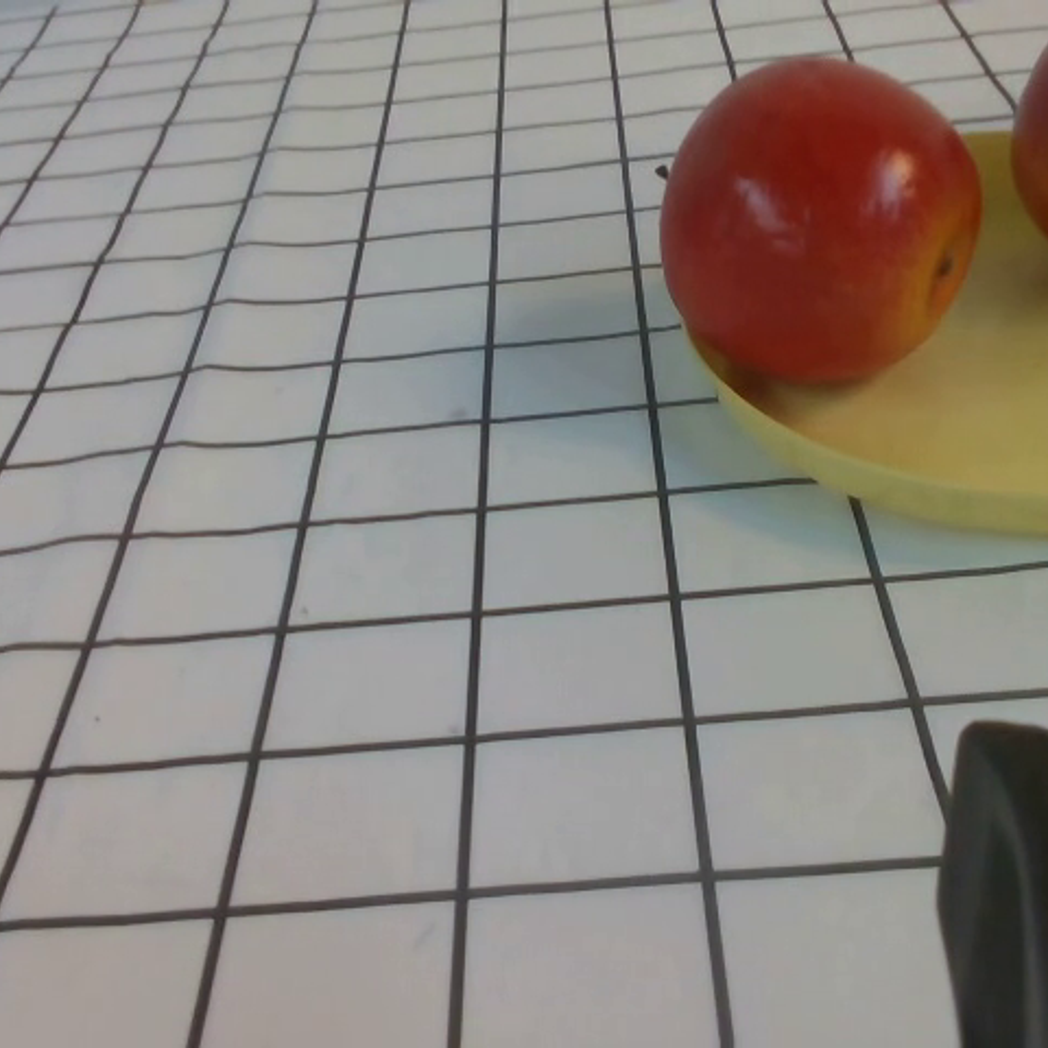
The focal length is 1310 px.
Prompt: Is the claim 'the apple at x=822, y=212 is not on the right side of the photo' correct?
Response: No.

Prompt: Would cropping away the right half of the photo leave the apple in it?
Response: No.

